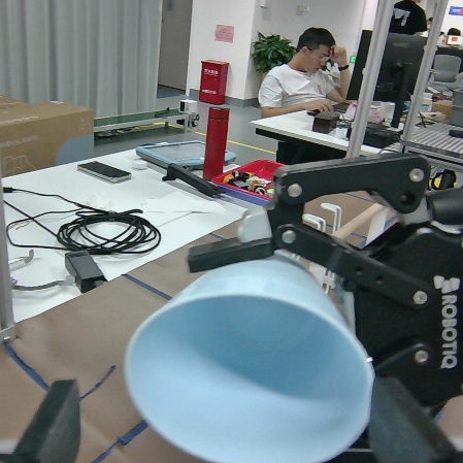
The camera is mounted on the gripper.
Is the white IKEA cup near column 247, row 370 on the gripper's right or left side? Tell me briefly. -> Should be right.
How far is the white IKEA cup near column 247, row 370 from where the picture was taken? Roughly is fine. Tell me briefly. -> It's roughly 21 cm from the lens.
